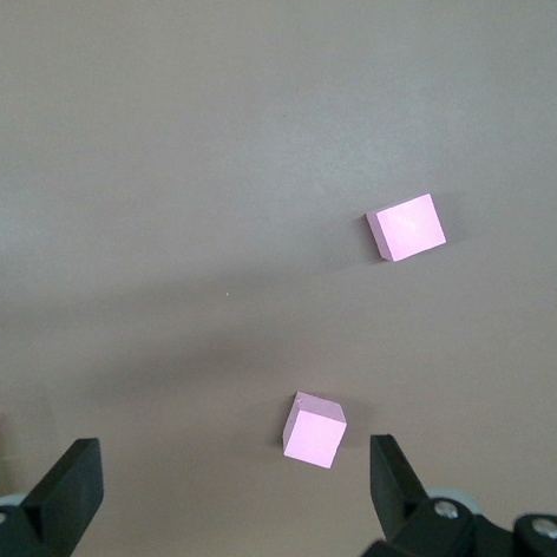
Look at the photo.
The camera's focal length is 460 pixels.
[request] Would the hand remain short of the pink block @ column 315, row 427 following a 900 millimetres forward move along its axis?
[reply] No
[request] How far left or right should I steer the arm to line up with the pink block @ column 315, row 427 (mm)? No need to be exact.
[reply] 72 millimetres right
